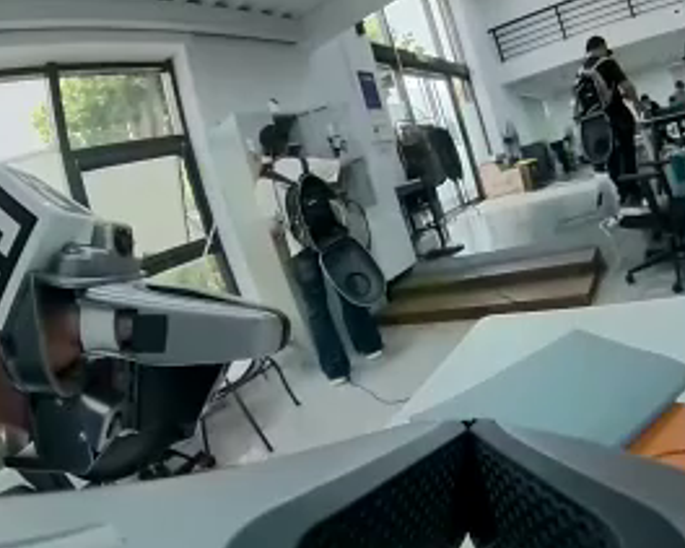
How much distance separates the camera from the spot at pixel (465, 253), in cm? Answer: It's about 367.3 centimeters away.
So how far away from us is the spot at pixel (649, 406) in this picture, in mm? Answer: 238 millimeters.
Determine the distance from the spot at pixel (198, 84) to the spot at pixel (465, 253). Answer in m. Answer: Somewhere around 2.752 meters.
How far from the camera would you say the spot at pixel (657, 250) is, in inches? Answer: That's 80.8 inches.
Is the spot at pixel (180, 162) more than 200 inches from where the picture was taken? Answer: No
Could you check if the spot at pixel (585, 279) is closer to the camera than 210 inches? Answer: Yes
